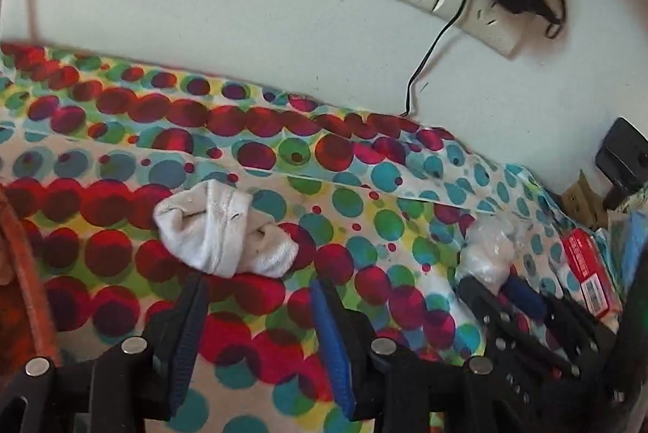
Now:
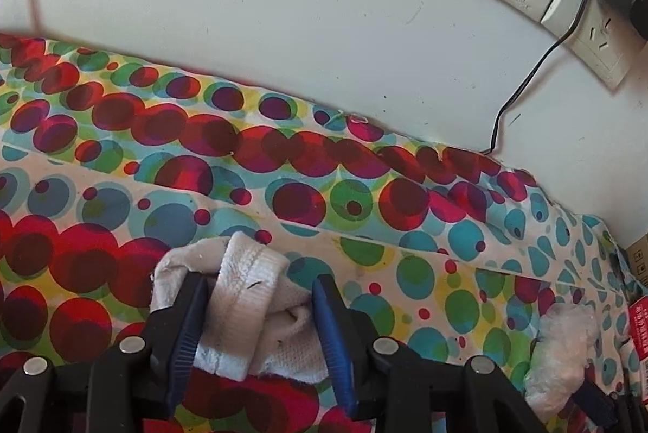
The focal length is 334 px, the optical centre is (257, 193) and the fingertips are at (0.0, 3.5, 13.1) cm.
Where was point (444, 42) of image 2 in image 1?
[358, 34]
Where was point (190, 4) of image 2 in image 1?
[166, 18]
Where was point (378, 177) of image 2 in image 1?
[313, 134]
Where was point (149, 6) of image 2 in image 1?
[133, 19]
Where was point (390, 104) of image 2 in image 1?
[321, 83]
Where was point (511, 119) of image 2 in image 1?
[421, 87]
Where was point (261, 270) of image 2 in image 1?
[236, 205]
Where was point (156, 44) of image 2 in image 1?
[139, 48]
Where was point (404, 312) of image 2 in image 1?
[340, 226]
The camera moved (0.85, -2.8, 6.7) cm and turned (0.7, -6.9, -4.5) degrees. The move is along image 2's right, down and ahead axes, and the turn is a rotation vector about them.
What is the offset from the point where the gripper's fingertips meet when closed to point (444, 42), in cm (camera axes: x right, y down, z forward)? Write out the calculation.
Same point in image 1: (358, 34)
Lens distortion: too large to triangulate
Depth: about 15.6 cm
Right of the camera: about 10.8 cm
Down from the camera: about -8.7 cm
From the fingertips = (right, down, depth) - fingertips = (10.8, -8.7, 15.6) - (0.0, 3.5, 13.1) = (10.8, -12.2, 2.5) cm
Is that point where the fingertips would close? no
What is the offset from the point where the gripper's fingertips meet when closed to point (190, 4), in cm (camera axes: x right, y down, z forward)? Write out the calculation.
Same point in image 1: (166, 18)
Lens distortion: too large to triangulate
Depth: about 18.1 cm
Right of the camera: about -4.2 cm
Down from the camera: about -11.7 cm
From the fingertips = (right, down, depth) - fingertips = (-4.2, -11.7, 18.1) - (0.0, 3.5, 13.1) = (-4.2, -15.2, 5.0) cm
Is that point where the fingertips would close? no
